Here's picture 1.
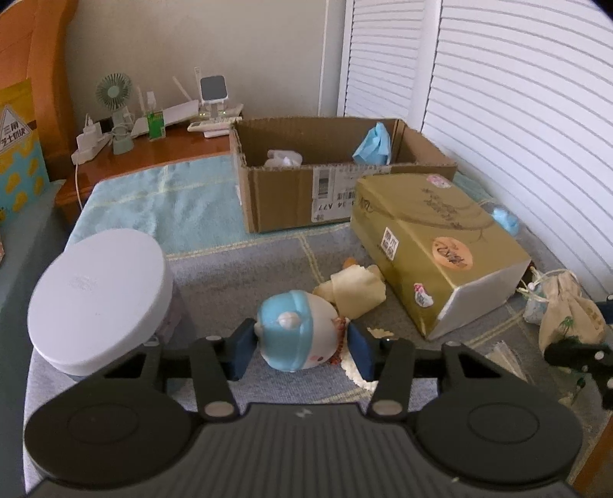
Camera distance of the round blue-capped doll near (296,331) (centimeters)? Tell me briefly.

Approximately 13.7 centimetres.

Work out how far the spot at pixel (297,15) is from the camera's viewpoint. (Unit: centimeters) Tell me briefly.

Around 65.6 centimetres.

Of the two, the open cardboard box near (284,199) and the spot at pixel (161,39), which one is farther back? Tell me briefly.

The spot at pixel (161,39) is further away.

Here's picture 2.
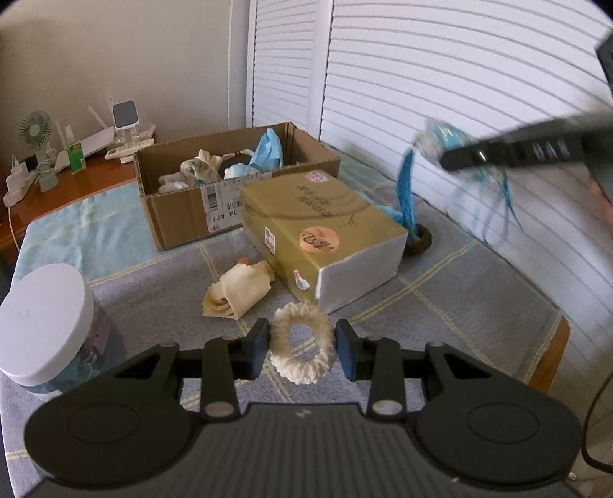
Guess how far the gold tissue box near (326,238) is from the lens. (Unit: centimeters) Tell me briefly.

Looks like 21.0 centimetres.

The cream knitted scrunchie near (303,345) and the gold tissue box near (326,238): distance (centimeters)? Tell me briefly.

They're about 8.2 centimetres apart.

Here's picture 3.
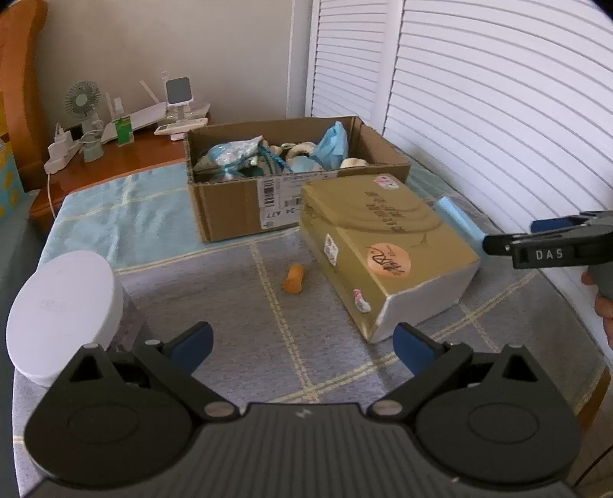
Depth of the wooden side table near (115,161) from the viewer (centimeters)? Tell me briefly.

Roughly 52.3 centimetres from the viewpoint.

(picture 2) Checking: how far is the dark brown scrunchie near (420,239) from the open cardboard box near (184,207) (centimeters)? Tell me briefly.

My estimate is 24.1 centimetres.

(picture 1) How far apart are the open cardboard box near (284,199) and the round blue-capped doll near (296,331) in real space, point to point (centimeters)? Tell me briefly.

About 13.5 centimetres.

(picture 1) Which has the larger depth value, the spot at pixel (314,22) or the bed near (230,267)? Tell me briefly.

The spot at pixel (314,22) is further away.

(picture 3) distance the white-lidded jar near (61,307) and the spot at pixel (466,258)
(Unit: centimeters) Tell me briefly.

Roughly 27.3 centimetres in a straight line.

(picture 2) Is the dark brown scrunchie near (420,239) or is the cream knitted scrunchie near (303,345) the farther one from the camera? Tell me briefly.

The dark brown scrunchie is the farther one.

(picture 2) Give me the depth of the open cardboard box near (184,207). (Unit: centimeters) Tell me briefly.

It's roughly 25.3 centimetres from the lens.

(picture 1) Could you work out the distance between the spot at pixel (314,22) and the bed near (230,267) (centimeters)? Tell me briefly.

~89.3 centimetres

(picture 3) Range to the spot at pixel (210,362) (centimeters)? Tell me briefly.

Maybe 18.3 centimetres.

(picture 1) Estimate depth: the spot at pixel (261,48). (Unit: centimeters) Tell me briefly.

Depth: 70.9 centimetres.

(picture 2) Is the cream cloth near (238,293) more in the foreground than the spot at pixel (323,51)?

Yes.

